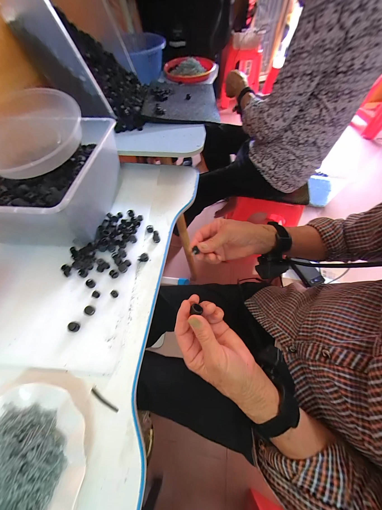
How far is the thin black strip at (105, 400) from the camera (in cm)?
27.6
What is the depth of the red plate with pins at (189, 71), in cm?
78.2
